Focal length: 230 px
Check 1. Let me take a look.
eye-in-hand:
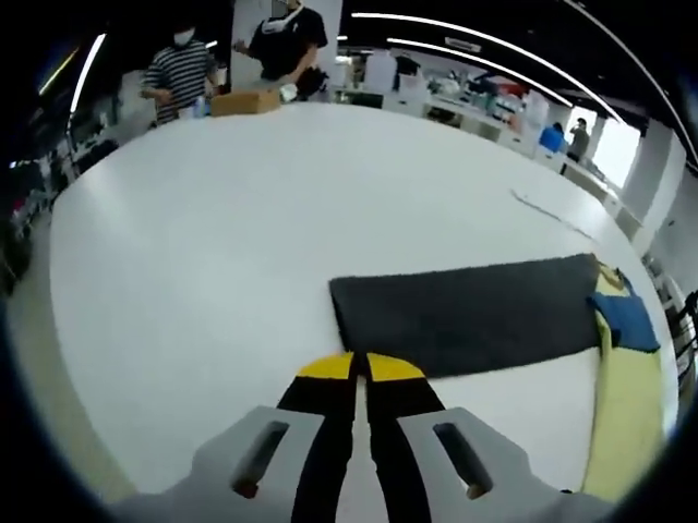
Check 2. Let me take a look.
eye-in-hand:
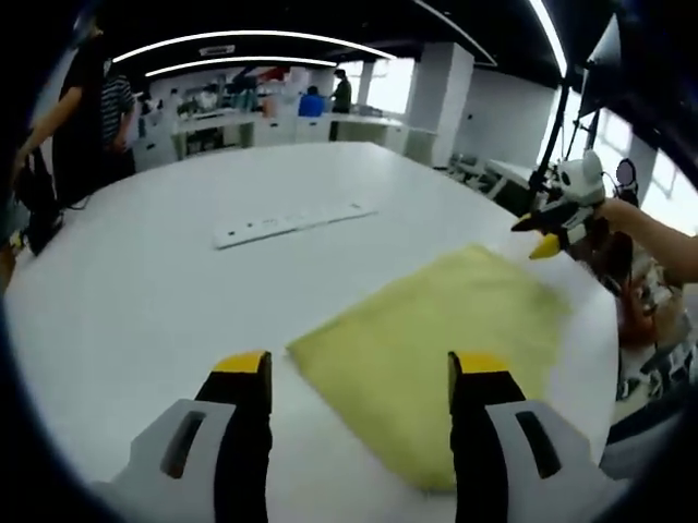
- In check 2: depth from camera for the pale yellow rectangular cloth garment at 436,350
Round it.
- 0.21 meters
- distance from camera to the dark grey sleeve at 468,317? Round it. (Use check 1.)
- 0.17 meters
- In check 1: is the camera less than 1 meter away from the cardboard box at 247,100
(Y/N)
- Y
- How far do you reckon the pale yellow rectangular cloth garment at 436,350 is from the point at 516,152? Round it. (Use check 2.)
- 4.75 meters
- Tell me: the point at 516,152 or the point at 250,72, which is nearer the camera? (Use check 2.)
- The point at 516,152
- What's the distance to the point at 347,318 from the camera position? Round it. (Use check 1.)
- 0.16 meters
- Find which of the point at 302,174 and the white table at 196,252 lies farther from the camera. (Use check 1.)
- The point at 302,174
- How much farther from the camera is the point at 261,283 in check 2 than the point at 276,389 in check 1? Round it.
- 0.13 meters
